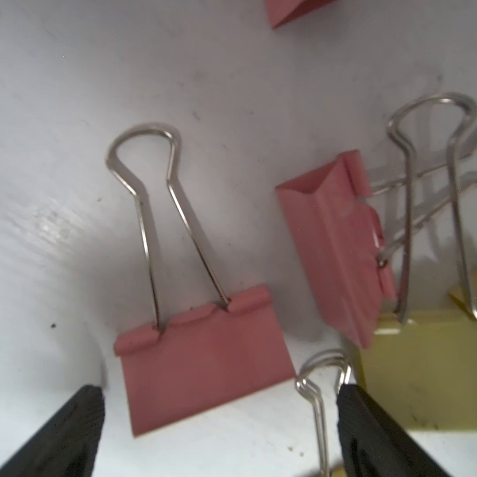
**Question:** In the tool frame, where vertically is the pink clip near <334, 225> compared with the gripper's line of pointing?
**Answer:** 5.2 cm up.

**Question:** How far sideways must you move the gripper to be aligned with the pink clip near <334, 225>?
**Answer:** 3.0 cm to the right.

**Question:** How far is the pink clip near <334, 225> from me, looking through this camera?
**Answer:** 8.1 cm.

